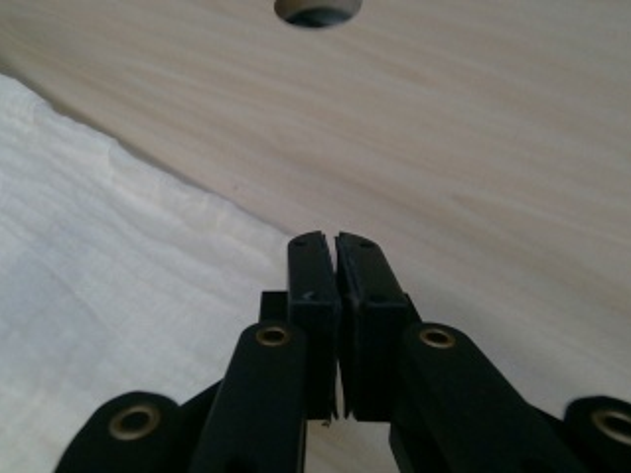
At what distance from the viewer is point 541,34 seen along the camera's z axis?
0.701 ft

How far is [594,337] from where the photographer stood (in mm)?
142

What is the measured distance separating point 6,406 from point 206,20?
8.24 inches

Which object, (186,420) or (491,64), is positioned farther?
(491,64)

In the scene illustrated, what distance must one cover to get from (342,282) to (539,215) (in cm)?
10.8

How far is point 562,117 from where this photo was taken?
187 mm

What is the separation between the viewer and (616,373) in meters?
0.136

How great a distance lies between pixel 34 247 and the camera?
168 mm

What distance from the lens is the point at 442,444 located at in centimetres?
5.4

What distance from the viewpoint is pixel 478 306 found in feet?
0.487

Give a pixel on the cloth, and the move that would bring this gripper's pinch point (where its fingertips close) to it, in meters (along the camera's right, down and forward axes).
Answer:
(18, 245), offset (-0.124, -0.003, 0.056)

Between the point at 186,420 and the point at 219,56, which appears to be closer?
the point at 186,420

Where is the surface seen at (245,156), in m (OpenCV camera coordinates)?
(-0.031, -0.035, 0.186)

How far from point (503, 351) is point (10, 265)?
186 mm

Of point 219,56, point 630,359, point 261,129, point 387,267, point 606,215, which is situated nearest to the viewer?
point 387,267

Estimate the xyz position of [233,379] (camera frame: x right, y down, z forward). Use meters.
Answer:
(-0.012, 0.020, 0.060)

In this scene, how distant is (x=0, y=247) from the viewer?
0.554ft

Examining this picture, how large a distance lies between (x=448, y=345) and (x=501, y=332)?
86 mm
